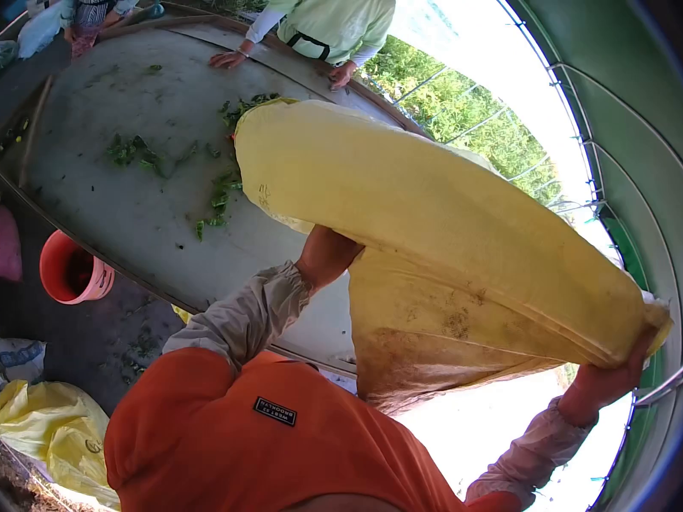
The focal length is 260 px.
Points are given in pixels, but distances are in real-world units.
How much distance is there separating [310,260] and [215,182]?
0.431 metres

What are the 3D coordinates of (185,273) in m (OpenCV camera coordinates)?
(-0.382, 0.045, 0.563)

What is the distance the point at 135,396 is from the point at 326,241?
354 mm

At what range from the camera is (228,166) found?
0.685 meters

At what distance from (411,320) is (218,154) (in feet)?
2.248

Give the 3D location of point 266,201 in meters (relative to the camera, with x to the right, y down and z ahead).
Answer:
(-0.157, -0.114, 0.528)

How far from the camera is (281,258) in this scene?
68.9cm

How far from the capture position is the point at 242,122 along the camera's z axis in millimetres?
635

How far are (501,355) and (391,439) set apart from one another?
0.557ft

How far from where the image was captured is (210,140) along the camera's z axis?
66.5 cm

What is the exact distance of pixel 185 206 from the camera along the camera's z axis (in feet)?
1.958

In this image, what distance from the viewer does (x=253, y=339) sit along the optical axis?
14.02 inches

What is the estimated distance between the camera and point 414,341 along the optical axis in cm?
32.9

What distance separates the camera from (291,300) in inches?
15.84

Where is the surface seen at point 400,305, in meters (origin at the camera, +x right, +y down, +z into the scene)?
(0.080, 0.066, 0.342)

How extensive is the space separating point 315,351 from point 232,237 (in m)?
0.389

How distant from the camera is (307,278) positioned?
423 mm

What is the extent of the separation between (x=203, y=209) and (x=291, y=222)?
0.828 ft
